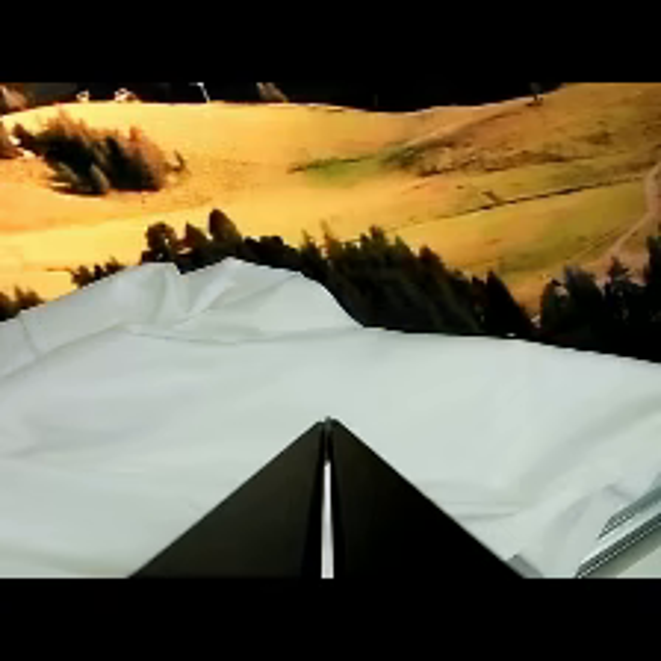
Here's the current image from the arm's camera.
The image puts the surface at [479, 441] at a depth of 0.368 metres.
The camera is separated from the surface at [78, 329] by 0.316 metres.
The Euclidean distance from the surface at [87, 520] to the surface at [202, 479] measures 0.063 metres.
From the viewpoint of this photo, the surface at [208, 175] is 0.334 metres away.
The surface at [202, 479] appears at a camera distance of 0.339 metres.
